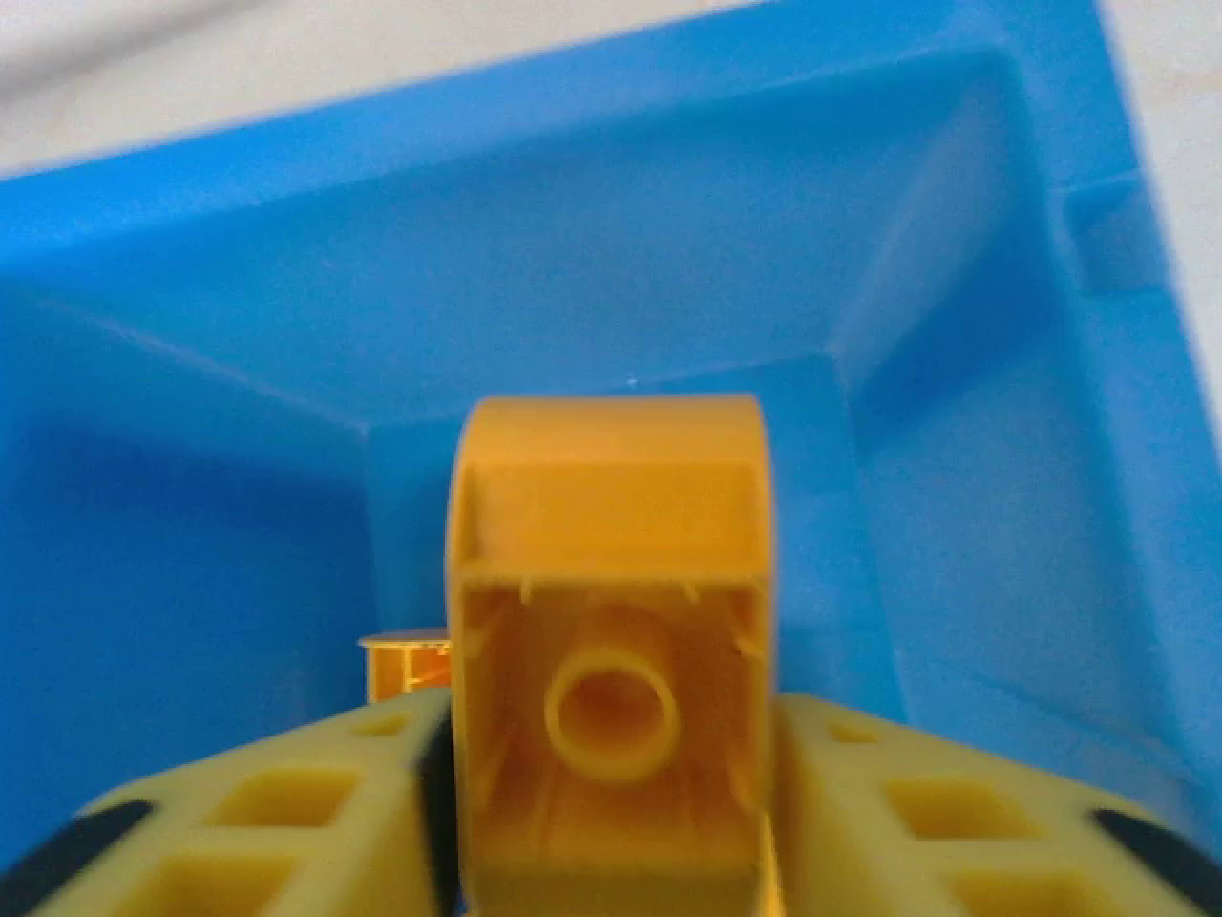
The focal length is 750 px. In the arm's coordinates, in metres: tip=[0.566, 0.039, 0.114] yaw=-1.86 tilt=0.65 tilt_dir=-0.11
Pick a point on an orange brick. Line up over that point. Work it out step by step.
Orange brick: pixel (611, 575)
Where the gripper would land: (618, 727)
Offset right in the picture ≈ 0.002 m
Offset up in the picture ≈ 0.019 m
Picture right, in the arm's axes = (cos(yaw), sin(yaw)) = (cos(-1.86), sin(-1.86)) = (-0.285, -0.958)
Picture up, in the arm's axes = (-sin(yaw), cos(yaw)) = (0.958, -0.285)
Move = offset right × picture right + offset up × picture up = 0.002 × (-0.285, -0.958) + 0.019 × (0.958, -0.285) = (0.018, -0.007) m
New position = tip + move = (0.566, 0.039) + (0.018, -0.007) = (0.584, 0.032) m
Length of the move = √(0.018² + (-0.007)²) = 0.019 m
Lined up already (within 0.02 m)? 0.019 < 0.02, so yes
